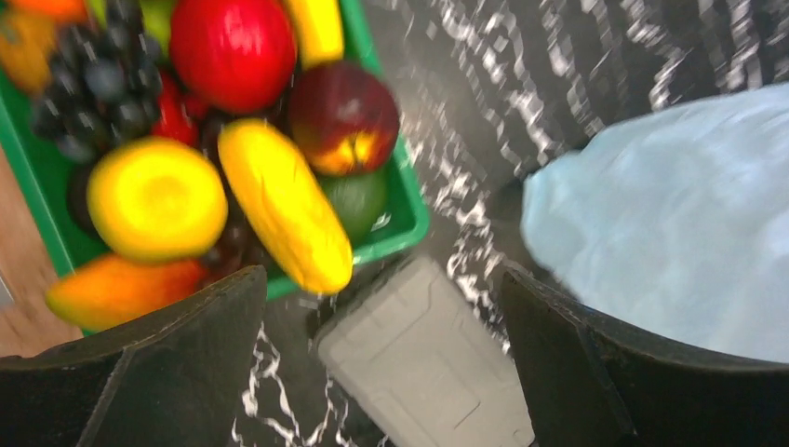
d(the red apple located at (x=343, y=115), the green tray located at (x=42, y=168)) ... 19.8 cm
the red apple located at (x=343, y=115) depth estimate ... 23.8 cm
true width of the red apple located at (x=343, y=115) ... 6.8 cm
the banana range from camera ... 27.0 cm
